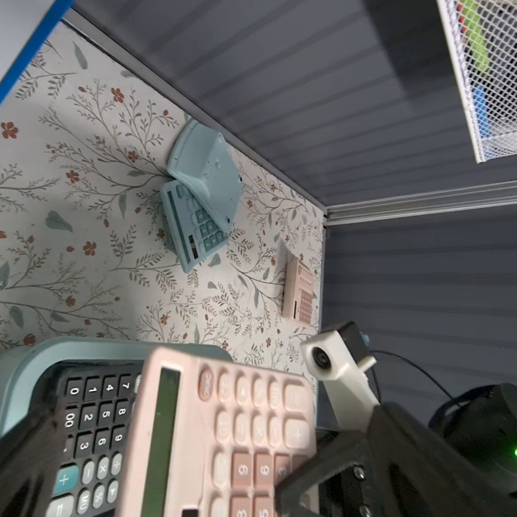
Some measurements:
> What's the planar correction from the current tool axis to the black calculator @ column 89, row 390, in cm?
Left by 10.6 cm; down by 15.0 cm.
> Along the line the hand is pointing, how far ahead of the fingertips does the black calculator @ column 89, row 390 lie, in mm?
About 132 mm.
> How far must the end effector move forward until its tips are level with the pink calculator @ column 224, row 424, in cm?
About 6.1 cm.
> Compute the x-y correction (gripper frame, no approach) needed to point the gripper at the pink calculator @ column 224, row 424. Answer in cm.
Right by 0.7 cm; down by 9.0 cm.
